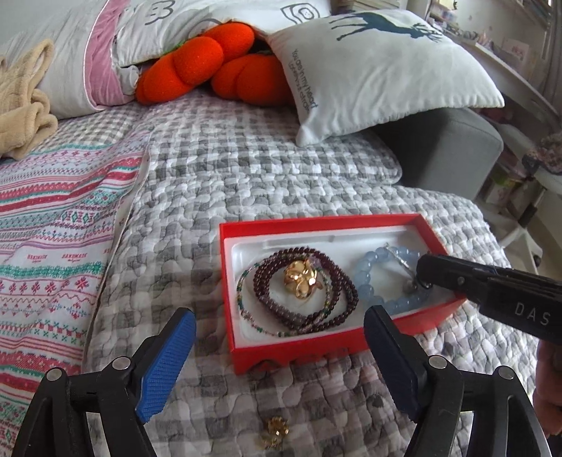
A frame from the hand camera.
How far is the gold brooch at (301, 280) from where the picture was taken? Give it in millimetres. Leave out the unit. 174
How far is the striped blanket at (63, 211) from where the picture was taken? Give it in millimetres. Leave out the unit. 291
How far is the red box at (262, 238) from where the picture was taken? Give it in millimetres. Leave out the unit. 196
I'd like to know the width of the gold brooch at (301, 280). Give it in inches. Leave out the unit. 1
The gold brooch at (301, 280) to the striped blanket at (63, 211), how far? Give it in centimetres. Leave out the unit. 37
